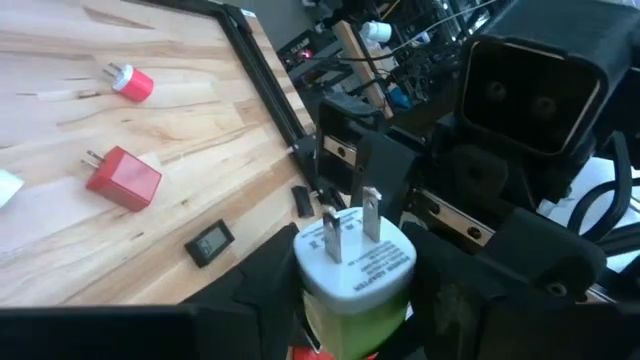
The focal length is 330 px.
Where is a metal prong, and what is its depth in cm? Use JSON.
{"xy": [372, 196], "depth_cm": 9.1}
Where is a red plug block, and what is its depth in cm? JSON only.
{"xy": [125, 180], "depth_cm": 32.4}
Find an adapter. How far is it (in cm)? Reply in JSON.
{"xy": [354, 250], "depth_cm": 8.9}
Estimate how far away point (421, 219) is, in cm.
16.3
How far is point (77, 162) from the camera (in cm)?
32.0
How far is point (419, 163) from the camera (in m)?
0.144
